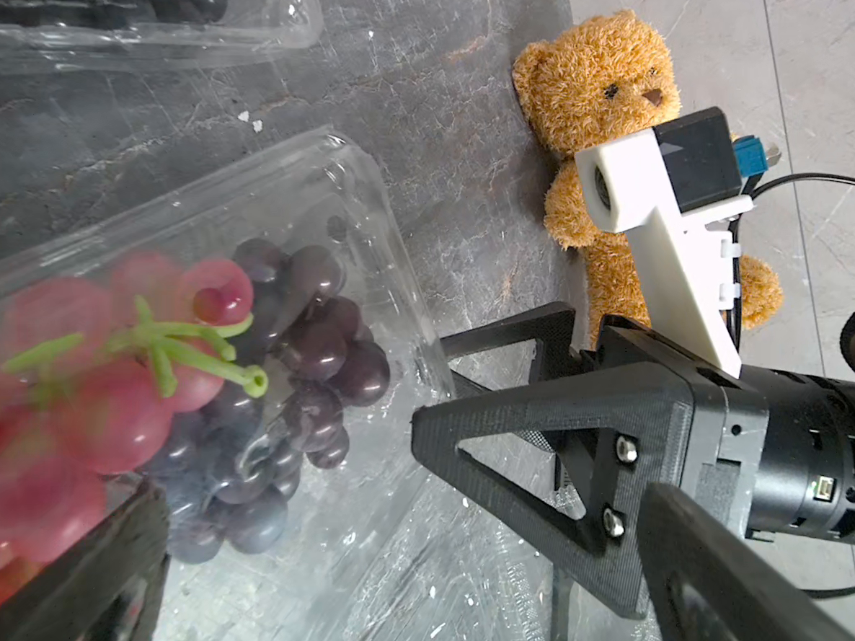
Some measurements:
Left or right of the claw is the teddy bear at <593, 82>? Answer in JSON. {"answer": "right"}
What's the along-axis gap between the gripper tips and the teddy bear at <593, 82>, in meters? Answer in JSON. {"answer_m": 0.345}
